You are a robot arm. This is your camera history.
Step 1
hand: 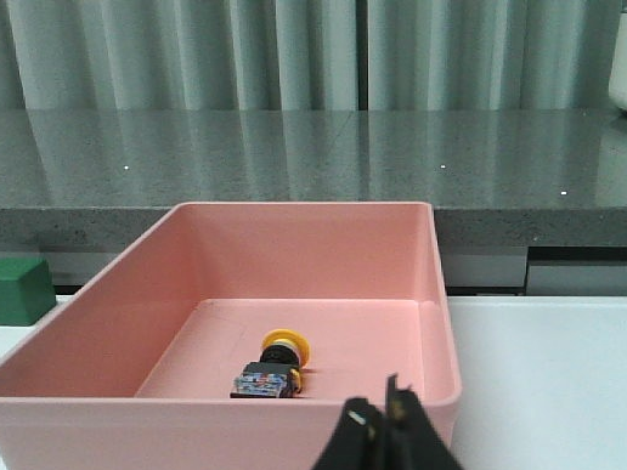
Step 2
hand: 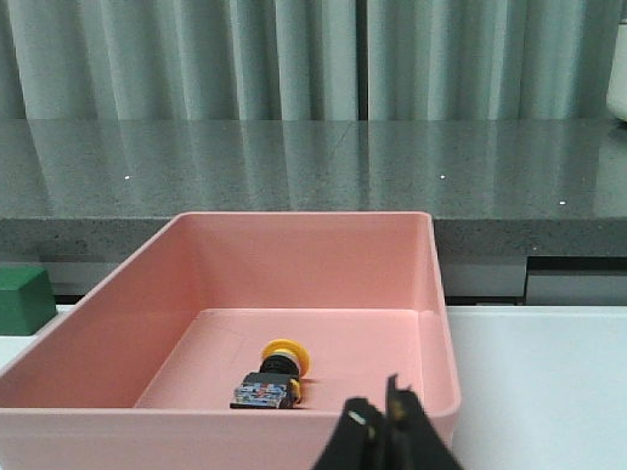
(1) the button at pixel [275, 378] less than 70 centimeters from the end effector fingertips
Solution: yes
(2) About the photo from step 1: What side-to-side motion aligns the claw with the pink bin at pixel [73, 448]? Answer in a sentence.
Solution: To be in line with the pink bin at pixel [73, 448], the fingertips should slide 15.0 centimeters to the left.
